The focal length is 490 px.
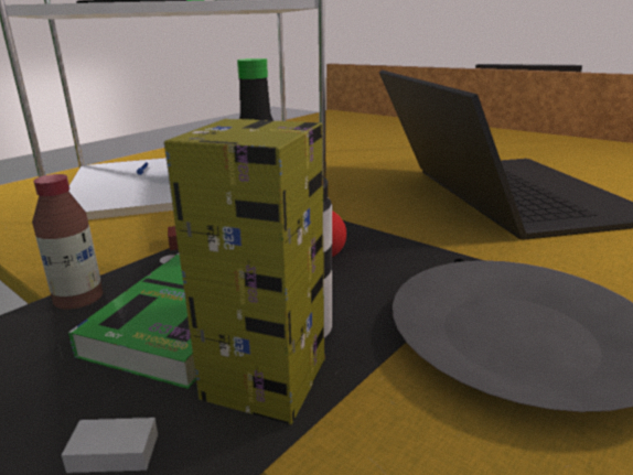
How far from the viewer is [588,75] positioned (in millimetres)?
1099

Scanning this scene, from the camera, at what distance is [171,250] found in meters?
0.613

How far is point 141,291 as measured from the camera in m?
0.468

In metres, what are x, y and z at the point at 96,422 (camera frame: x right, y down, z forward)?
(-0.151, 0.127, 0.329)

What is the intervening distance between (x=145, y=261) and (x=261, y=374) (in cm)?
30.9

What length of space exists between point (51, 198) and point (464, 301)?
413 mm

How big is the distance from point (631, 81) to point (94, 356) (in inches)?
45.49

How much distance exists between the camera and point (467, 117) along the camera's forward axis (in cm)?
58.0

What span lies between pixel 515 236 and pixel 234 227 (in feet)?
1.513

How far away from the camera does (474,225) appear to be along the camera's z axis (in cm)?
67.9

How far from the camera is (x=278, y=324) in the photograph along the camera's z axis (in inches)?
12.38

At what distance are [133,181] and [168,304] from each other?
47.5 cm

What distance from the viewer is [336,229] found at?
0.556 metres

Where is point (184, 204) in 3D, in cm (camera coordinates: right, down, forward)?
(-8.3, -2.1, 30.2)

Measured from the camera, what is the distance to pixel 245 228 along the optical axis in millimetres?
294

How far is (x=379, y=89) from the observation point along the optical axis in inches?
56.80

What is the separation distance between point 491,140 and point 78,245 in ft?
1.512

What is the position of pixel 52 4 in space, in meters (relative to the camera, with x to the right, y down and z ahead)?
(-0.338, -0.297, 0.602)
